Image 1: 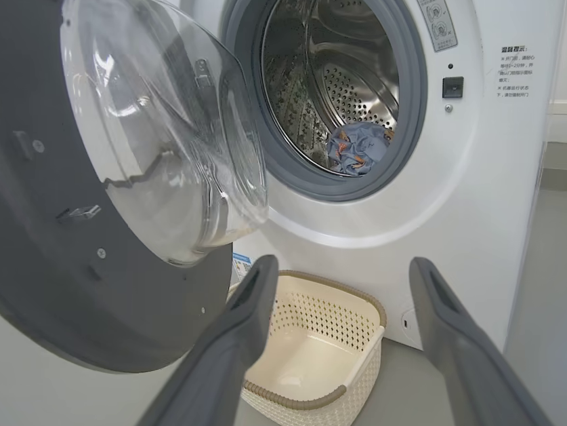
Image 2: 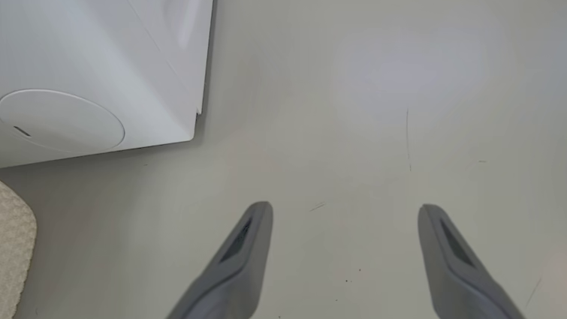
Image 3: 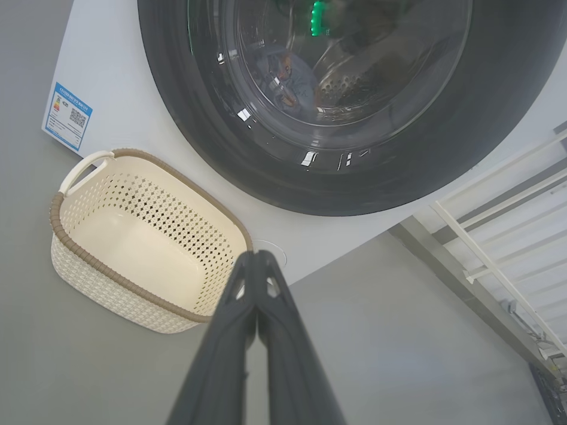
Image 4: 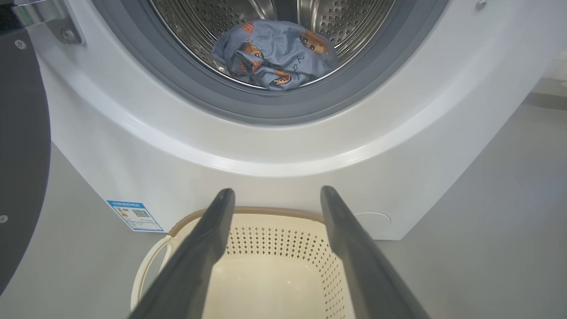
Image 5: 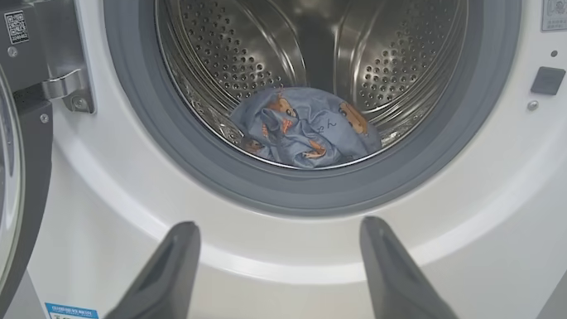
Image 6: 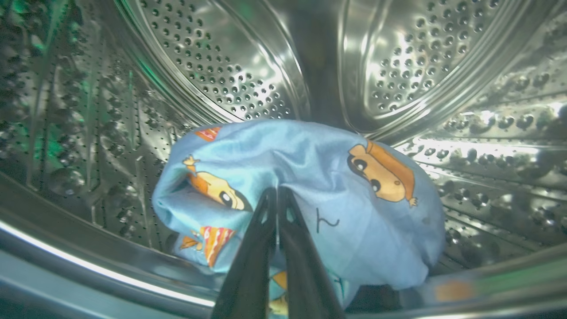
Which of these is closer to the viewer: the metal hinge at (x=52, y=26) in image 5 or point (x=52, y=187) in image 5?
the metal hinge at (x=52, y=26) in image 5
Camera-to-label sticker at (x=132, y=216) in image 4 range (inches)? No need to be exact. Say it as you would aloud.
seventeen inches
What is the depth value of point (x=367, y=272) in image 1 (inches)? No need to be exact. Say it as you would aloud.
twenty-one inches
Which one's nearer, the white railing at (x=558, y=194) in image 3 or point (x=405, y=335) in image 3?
point (x=405, y=335) in image 3
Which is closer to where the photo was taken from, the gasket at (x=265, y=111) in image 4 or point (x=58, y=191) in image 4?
the gasket at (x=265, y=111) in image 4
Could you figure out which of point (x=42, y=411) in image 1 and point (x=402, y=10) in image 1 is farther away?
point (x=42, y=411) in image 1
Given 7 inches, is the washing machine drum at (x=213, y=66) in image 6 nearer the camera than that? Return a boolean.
false
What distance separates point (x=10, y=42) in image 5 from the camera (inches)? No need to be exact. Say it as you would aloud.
eleven inches
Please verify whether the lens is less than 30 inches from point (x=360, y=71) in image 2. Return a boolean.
true
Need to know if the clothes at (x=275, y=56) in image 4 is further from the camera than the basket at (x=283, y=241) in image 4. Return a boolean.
false
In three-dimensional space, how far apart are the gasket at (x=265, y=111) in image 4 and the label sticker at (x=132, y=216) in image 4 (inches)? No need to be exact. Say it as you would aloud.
fourteen inches
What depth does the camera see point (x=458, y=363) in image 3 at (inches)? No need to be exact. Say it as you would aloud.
forty-six inches
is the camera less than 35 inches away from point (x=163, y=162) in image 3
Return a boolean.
true
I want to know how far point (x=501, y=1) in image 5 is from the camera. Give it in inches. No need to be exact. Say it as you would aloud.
eleven inches
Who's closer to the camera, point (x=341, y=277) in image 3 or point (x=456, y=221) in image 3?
point (x=341, y=277) in image 3
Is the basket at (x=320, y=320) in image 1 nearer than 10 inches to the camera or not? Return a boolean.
false
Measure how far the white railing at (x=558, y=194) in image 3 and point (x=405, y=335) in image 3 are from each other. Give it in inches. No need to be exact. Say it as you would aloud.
forty-one inches
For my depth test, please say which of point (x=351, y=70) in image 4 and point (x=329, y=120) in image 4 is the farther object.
point (x=329, y=120) in image 4
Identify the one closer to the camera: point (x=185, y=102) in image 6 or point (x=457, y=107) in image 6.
point (x=457, y=107) in image 6
